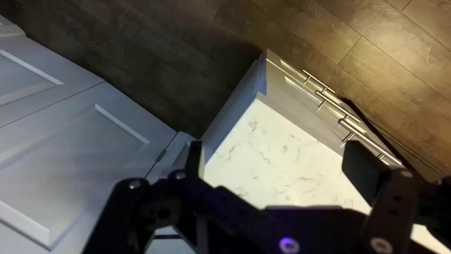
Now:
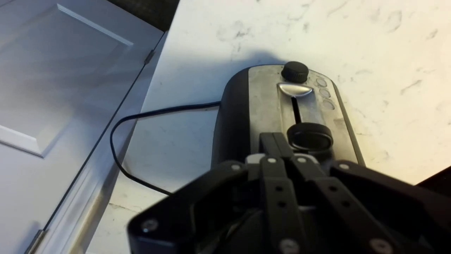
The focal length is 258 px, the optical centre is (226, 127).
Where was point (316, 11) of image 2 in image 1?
[294, 190]
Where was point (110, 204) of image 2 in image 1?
out of view
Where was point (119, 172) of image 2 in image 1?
out of view
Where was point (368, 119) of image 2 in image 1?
out of view
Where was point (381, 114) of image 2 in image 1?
out of view
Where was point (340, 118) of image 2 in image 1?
out of view
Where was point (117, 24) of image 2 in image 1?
[139, 123]
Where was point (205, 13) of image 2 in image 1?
[218, 178]
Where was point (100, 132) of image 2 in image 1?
hidden
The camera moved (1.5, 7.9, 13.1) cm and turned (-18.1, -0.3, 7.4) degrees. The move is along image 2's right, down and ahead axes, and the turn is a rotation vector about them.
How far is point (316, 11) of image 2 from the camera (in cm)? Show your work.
Same point in image 1: (294, 190)
Lens distortion: small
With the camera's turn undone = (294, 190) rotated by (18.1, 0.3, -7.4) degrees = (296, 98)
Disparity in y = 98 - 11 = 87 px
Pixels from centre = 98 - 127 = -29 px
Depth = (focal length · move down - pixels from centre · move ahead) / disparity = (258 · 7.9 - (-29) · 13.1) / 87 = (2038.2 - (-379.9)) / 87 = 2418.1 / 87 = 27.8 cm
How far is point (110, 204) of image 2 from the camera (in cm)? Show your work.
Same point in image 1: out of view, so can't triangulate
Depth by eye ≈ 59.5 cm
